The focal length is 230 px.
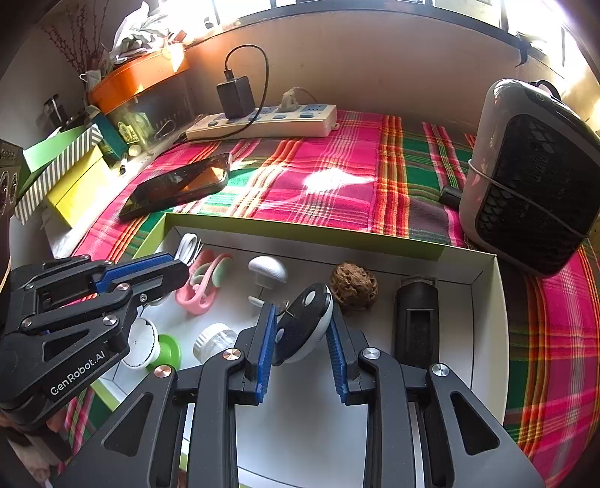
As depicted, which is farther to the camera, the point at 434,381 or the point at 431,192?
the point at 431,192

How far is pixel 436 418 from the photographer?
0.046 metres

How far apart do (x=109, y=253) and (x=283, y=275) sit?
0.229 meters

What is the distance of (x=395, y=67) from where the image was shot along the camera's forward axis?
0.268 metres

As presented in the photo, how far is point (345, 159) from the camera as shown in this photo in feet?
0.776

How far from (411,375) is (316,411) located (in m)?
0.061

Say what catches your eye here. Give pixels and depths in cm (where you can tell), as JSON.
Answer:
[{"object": "white knob", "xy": [267, 270], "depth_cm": 13.1}, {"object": "grey-and-black heater", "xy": [532, 176]}, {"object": "walnut", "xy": [354, 286], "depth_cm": 11.4}, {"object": "orange tray", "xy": [138, 75]}, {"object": "pink clip", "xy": [204, 289], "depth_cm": 13.8}, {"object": "small clear jar", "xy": [213, 339]}]

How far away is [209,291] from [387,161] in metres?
0.218

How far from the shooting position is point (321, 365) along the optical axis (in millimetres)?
117

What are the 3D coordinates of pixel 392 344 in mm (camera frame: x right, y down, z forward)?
(54, 52, 116)

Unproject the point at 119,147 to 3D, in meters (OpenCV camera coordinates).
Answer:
(-0.450, -0.262, 0.406)

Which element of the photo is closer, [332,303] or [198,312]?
[332,303]

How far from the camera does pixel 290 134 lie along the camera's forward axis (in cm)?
28.8

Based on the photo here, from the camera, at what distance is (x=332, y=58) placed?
0.982 ft

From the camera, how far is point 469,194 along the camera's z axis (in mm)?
128

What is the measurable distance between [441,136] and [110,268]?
16.02 inches

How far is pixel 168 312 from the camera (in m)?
0.149

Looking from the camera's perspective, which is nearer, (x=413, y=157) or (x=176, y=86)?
(x=413, y=157)
